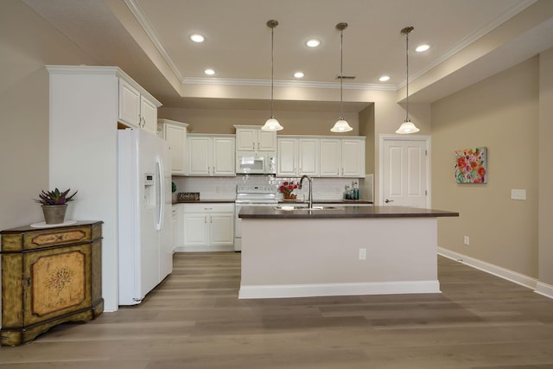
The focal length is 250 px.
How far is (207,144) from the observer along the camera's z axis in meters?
4.84

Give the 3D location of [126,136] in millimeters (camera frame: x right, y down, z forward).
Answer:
(-1469, -466, 2447)

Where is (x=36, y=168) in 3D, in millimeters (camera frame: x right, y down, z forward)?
(-2172, -149, 2262)

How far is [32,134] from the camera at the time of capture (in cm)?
223

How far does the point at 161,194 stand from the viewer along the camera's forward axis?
2941 millimetres

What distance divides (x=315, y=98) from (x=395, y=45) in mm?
1535

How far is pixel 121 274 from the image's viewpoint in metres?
2.49

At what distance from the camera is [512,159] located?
3.23 meters

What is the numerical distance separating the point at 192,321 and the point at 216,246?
2377mm

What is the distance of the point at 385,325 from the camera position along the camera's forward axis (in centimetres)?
217

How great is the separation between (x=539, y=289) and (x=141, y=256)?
14.4 ft

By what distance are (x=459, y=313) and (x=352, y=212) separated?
4.40 feet

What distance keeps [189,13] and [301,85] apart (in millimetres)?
2293

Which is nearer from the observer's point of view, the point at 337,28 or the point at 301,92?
the point at 337,28

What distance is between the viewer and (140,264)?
2.54m

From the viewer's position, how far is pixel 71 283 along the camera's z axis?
6.98 feet

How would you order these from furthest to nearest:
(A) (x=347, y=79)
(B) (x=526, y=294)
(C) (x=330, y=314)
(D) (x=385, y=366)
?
1. (A) (x=347, y=79)
2. (B) (x=526, y=294)
3. (C) (x=330, y=314)
4. (D) (x=385, y=366)

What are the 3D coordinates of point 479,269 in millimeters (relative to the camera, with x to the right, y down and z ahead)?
(2946, 1231, 3631)

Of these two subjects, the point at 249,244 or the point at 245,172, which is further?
the point at 245,172

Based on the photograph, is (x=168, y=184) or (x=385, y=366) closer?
(x=385, y=366)

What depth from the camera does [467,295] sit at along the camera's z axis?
277 cm

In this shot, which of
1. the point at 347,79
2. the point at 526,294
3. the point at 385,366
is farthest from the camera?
the point at 347,79

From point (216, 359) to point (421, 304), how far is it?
2.06 m
